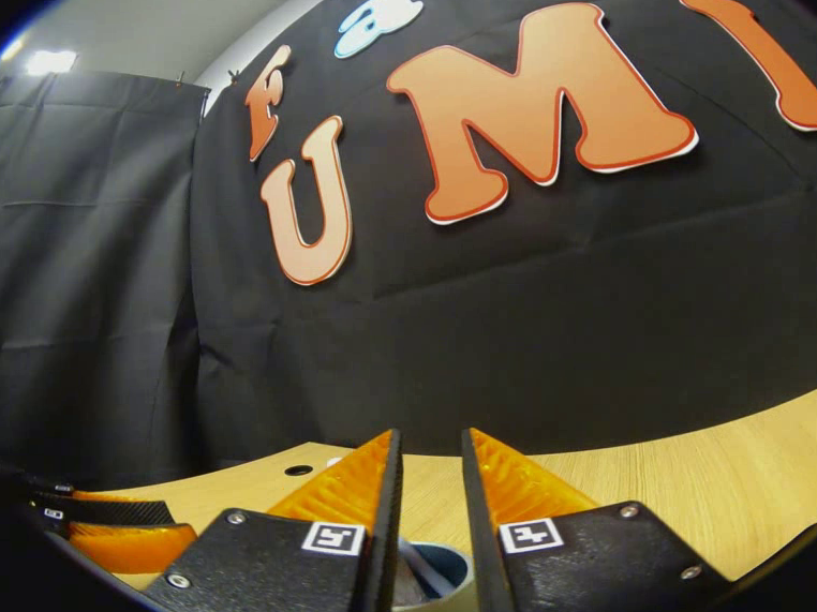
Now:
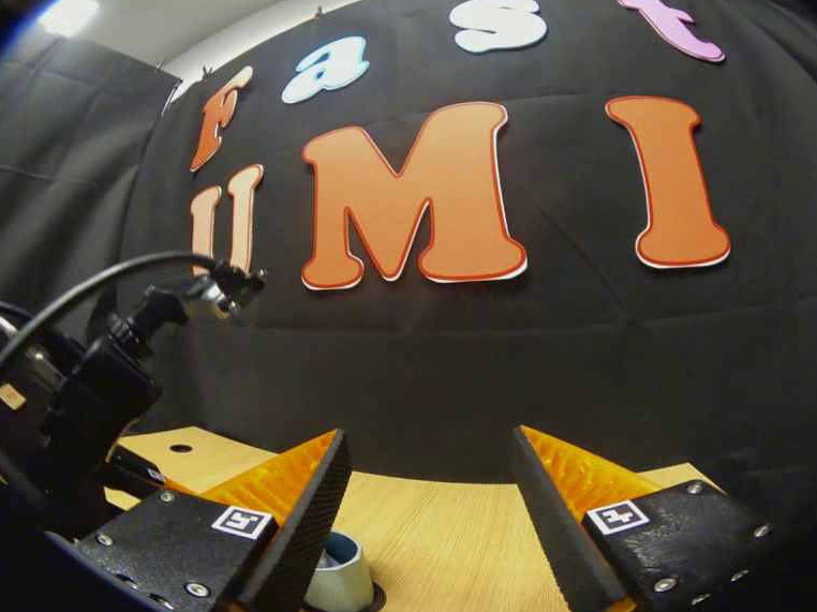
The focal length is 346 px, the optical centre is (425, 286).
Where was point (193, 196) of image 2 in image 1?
[261, 182]
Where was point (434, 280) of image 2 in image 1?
[602, 171]
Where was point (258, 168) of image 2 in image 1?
[335, 119]
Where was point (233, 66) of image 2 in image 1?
[264, 56]
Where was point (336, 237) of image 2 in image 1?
[460, 155]
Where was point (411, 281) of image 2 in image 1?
[571, 181]
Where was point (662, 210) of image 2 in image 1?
[779, 80]
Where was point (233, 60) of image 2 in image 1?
[261, 52]
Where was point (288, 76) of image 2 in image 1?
[334, 39]
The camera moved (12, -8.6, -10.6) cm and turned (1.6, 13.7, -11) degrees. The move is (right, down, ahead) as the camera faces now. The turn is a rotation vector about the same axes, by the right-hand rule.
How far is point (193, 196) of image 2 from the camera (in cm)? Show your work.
Match in image 1: (261, 182)
Lens distortion: too large to triangulate
Depth by eye ≈ 72.8 cm
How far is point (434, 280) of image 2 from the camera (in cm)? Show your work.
Match in image 1: (602, 171)
Lens distortion: too large to triangulate
Depth by eye ≈ 46.2 cm
